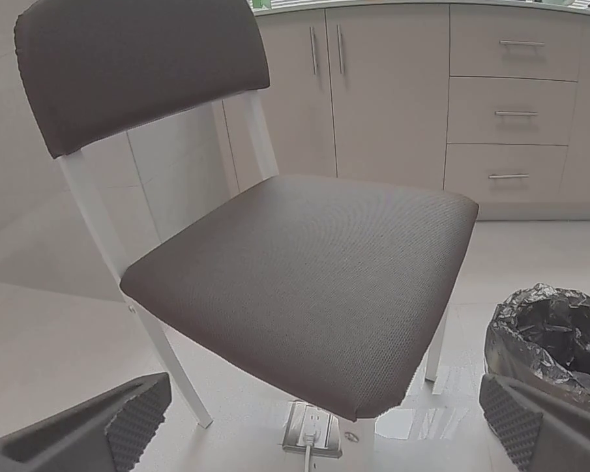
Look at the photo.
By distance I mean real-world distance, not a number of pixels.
The straight-line distance between the spot at <74, 126> and the spot at <448, 115> is 101 cm.
The camera sees the spot at <218, 412> at a depth of 69 cm.
Looking through the camera, the spot at <212, 237> is about 45 cm away.
The actual distance between the spot at <218, 412> and the spot at <516, 349> is close to 60 cm.
Behind the spot at <448, 115>, at a greater camera distance, sits the spot at <368, 173>, by 18 cm.
The estimated depth of the spot at <516, 349> from the camera is 43 cm.
